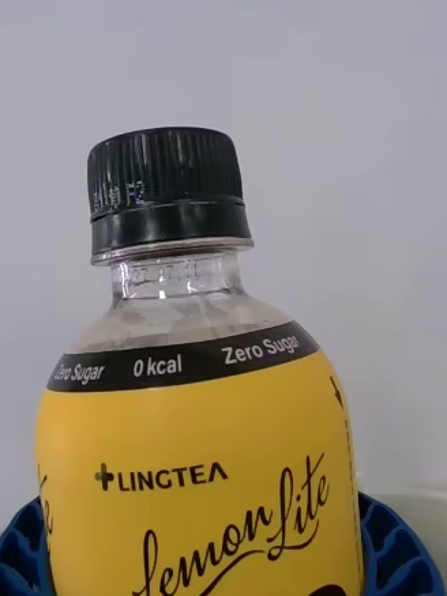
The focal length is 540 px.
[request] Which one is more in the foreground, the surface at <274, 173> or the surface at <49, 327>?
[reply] surface at <274, 173>
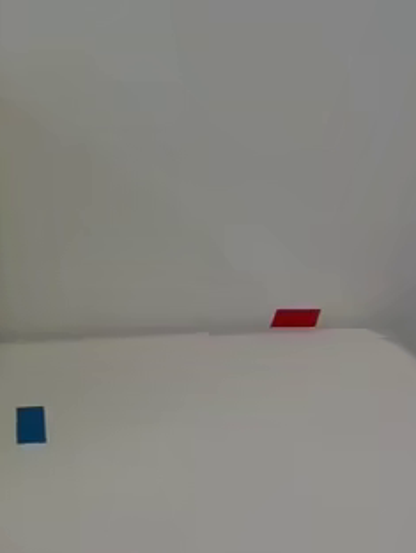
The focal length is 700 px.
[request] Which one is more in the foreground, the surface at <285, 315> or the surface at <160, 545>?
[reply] surface at <160, 545>
